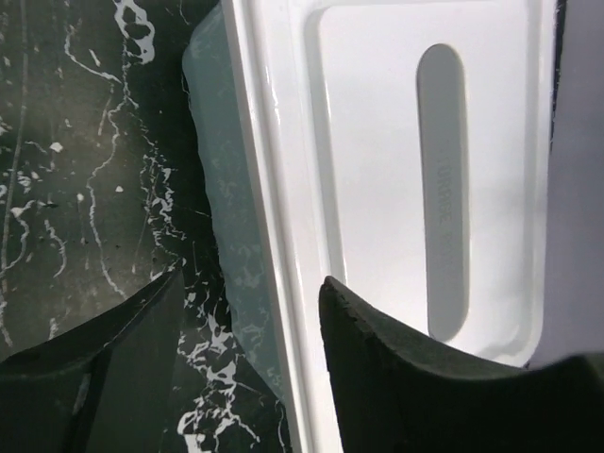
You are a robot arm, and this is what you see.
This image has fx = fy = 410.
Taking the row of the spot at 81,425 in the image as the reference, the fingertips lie above it.
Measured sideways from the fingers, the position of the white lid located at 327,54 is 3.4 centimetres right.
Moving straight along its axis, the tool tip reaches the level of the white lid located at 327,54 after 8.8 centimetres.
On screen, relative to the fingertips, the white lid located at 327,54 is higher.
